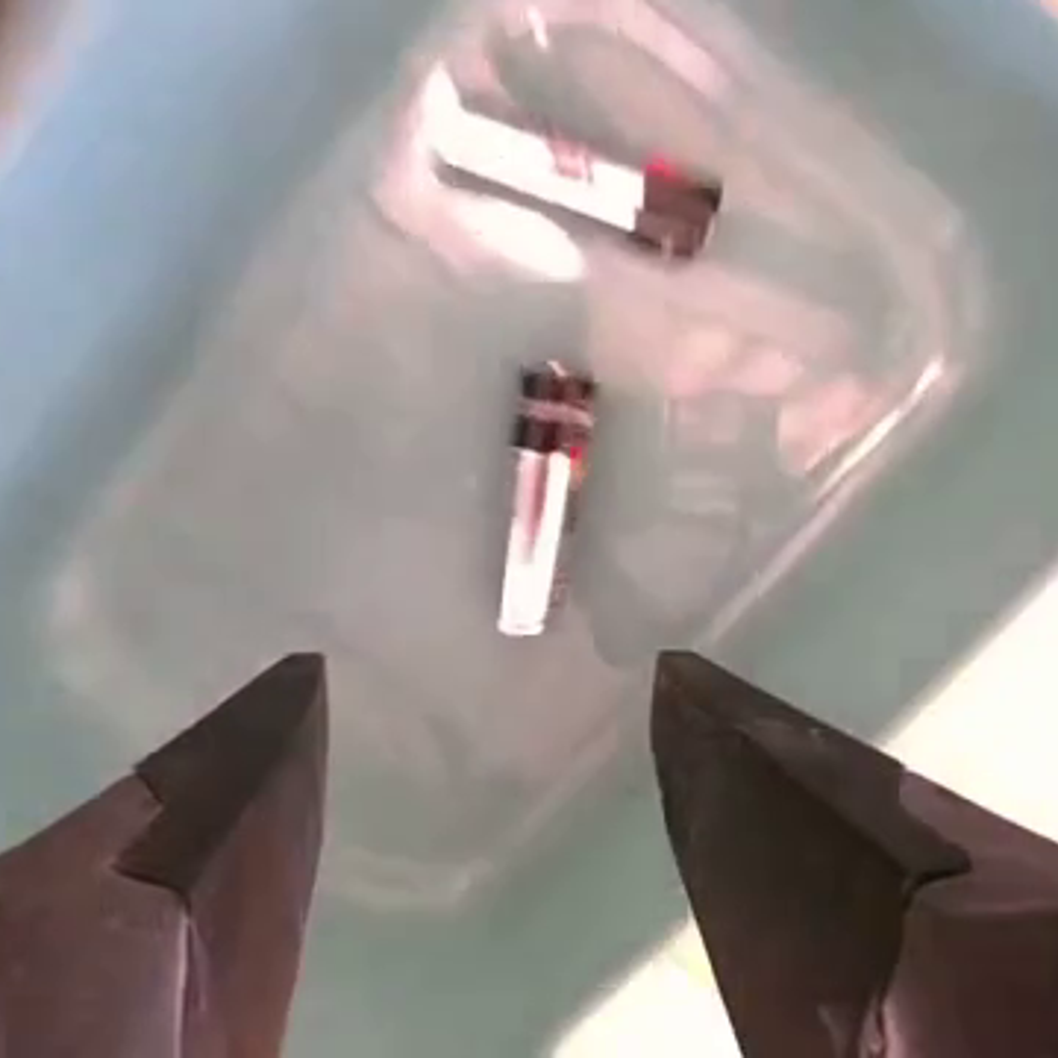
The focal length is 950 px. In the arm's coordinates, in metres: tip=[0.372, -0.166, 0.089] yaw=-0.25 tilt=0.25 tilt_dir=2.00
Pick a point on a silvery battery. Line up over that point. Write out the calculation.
Silvery battery: at (539, 504)
Spot straight below the gripper: (510, 566)
Offset right in the image ≈ 0.005 m
Offset up in the image ≈ 0.012 m
Image right, in the arm's axes = (cos(yaw), sin(yaw)) = (cos(-0.25), sin(-0.25)) = (0.969, -0.247)
Image up, in the arm's axes = (-sin(yaw), cos(yaw)) = (0.247, 0.969)
Move = offset right * image right + offset up * image up = 0.005 * (0.969, -0.247) + 0.012 * (0.247, 0.969) = (0.008, 0.010) m
New position = tip + move = (0.372, -0.166) + (0.008, 0.010) = (0.380, -0.156) m
Distance to move = sqrt(0.008^2 + 0.010^2) = 0.013 m
Lined up before the move (within 0.02 m)? 0.013 < 0.02, so yes
